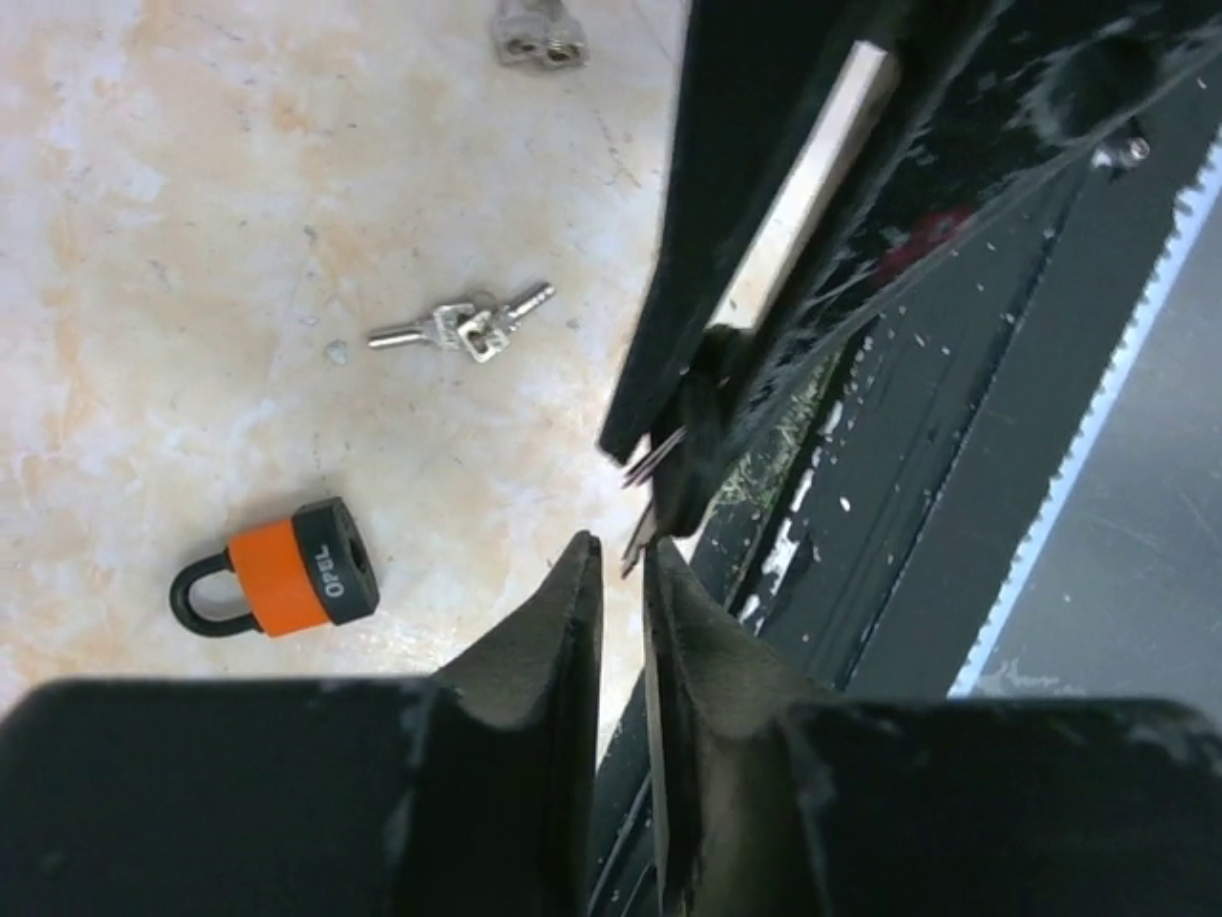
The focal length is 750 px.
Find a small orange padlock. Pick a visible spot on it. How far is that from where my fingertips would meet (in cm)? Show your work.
Where the fingertips would meet: at (625, 556), depth ~ 14.9 cm
Small orange padlock: at (302, 568), depth ~ 27.1 cm
Forward = object depth - fingertip depth = 27.1 - 14.9 = 12.2 cm
Right of the fingertips ~ -11.7 cm
Down from the fingertips ~ 2.0 cm
Straight-line distance = sqrt(forward**2 + right**2 + down**2) = sqrt(12.2**2 + (-11.7)**2 + 2.0**2) = 17.0 cm
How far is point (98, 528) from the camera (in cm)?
27.7
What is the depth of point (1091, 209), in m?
0.321
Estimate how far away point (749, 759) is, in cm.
4.5
